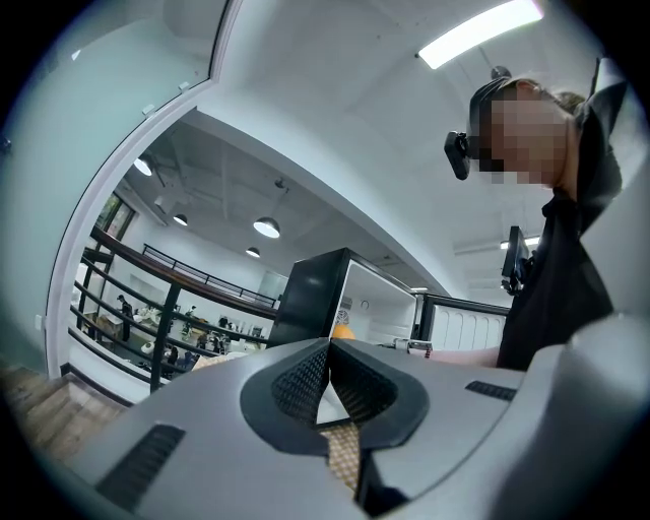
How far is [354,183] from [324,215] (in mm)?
1835

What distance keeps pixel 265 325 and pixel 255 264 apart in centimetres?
236.1

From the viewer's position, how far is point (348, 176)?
1586 mm

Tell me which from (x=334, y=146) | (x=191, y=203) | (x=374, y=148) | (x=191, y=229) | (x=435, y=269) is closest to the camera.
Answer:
(x=334, y=146)

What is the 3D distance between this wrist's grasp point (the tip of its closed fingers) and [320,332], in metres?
0.235

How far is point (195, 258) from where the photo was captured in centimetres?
436.1

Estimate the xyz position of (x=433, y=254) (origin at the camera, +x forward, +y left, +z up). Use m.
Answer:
(2.673, -2.092, 0.140)

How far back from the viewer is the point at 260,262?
5.434 meters

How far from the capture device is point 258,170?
8.380ft

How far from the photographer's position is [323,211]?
10.797 feet

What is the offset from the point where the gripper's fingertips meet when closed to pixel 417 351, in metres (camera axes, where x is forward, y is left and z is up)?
(0.194, -0.209, -0.164)

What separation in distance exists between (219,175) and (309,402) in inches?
159.67

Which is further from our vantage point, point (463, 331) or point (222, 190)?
point (222, 190)

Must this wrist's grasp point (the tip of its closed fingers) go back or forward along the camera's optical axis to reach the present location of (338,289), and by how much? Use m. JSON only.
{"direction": "forward", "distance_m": 0.243}

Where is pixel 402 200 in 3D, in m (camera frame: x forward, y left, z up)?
(2.212, -1.209, 0.977)

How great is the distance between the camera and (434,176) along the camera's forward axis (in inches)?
87.10

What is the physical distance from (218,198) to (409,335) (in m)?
4.735

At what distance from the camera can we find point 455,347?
423mm

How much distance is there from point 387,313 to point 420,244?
2276mm

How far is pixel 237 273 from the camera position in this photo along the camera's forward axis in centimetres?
510.7

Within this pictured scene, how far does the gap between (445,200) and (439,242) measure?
0.916 metres

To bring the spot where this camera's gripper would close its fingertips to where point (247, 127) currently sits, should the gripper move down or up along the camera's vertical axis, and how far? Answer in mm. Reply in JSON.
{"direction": "up", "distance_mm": 1207}

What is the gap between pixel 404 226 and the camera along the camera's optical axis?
2.123 meters

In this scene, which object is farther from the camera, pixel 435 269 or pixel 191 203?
pixel 191 203

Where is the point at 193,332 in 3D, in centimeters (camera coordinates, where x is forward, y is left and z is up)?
(383.3, 440.9, -235.5)

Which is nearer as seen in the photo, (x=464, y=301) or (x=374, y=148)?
(x=464, y=301)

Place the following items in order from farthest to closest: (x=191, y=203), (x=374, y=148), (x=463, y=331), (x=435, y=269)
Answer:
(x=191, y=203) → (x=435, y=269) → (x=374, y=148) → (x=463, y=331)
